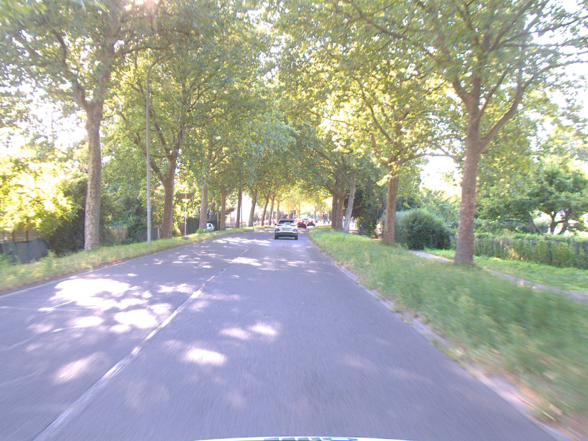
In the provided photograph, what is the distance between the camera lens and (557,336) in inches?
246

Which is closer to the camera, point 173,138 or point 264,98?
point 264,98

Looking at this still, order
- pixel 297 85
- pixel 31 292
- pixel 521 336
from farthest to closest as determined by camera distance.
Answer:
pixel 297 85
pixel 31 292
pixel 521 336

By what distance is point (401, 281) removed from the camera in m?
10.4

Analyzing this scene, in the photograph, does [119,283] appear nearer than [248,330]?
No

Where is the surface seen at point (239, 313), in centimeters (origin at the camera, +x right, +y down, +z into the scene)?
(-86, 142, 945)

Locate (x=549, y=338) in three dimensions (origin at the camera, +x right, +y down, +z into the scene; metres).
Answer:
(2.88, 1.26, 6.76)

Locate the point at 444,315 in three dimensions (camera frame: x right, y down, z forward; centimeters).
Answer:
(193, 115, 766)

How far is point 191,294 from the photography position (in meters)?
11.7

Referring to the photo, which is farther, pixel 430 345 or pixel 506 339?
pixel 430 345

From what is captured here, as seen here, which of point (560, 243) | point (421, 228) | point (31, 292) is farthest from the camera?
point (421, 228)

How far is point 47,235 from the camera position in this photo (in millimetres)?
36505

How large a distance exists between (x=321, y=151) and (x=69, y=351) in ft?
187

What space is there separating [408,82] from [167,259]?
1135 centimetres

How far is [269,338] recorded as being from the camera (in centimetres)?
762

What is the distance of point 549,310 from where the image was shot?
6830 millimetres

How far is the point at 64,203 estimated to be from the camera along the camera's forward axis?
31.9 meters

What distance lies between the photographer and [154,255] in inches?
934

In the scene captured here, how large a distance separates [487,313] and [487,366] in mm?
1000

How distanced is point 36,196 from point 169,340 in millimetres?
27254

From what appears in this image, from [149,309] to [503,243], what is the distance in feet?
116

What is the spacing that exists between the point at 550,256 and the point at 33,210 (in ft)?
95.7

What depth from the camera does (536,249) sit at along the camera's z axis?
35864mm
